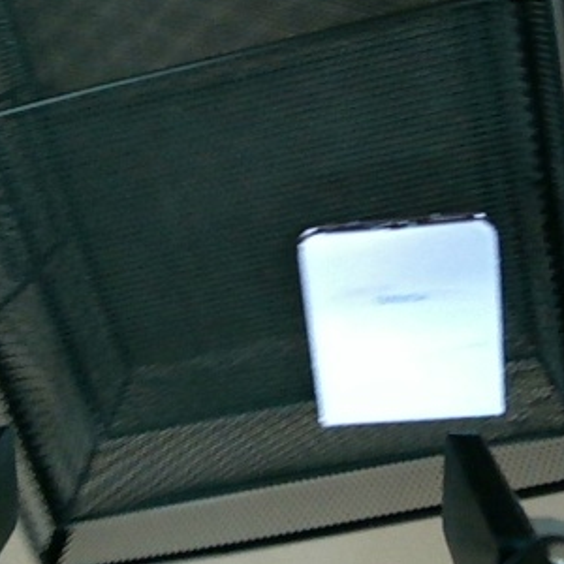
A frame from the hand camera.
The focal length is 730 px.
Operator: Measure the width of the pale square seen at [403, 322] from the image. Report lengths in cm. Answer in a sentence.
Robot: A grasp on the pale square seen at [403, 322] requires a jaw opening of about 7.7 cm.
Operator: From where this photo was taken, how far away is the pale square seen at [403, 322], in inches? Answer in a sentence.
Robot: The pale square seen at [403, 322] is at a depth of 11.1 in.
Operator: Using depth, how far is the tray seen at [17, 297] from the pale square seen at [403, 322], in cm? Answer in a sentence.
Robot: The straight-line distance between the tray seen at [17, 297] and the pale square seen at [403, 322] is 18.3 cm.
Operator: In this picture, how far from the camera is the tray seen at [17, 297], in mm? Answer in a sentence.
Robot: The distance between the lens and the tray seen at [17, 297] is 343 mm.
